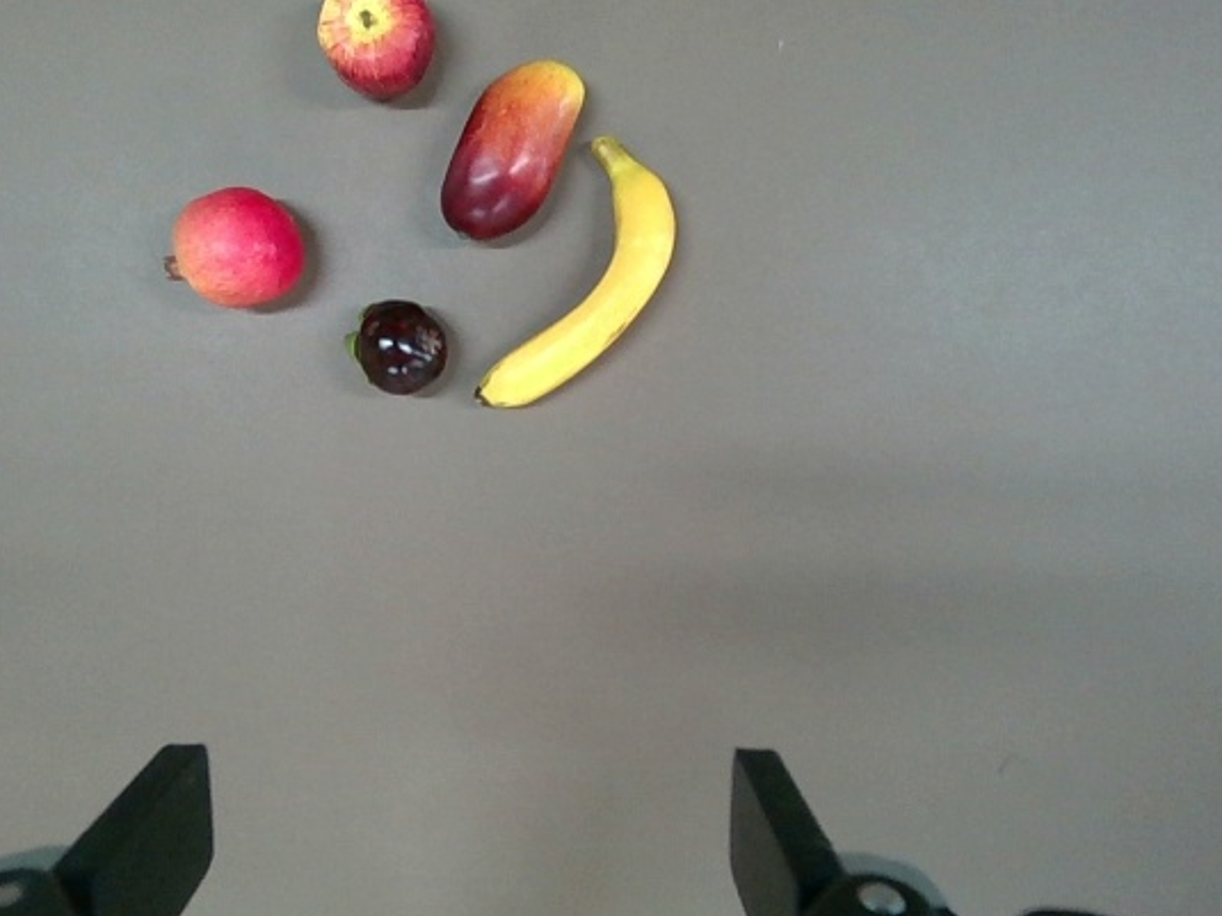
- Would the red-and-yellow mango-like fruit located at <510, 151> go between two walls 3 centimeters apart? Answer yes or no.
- no
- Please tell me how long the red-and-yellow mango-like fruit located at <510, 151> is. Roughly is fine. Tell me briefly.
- 12 centimeters end to end.
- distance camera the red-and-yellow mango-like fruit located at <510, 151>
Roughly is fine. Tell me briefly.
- That's 54 centimeters.
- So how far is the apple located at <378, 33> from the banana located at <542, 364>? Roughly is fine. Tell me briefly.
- Around 22 centimeters, point to point.
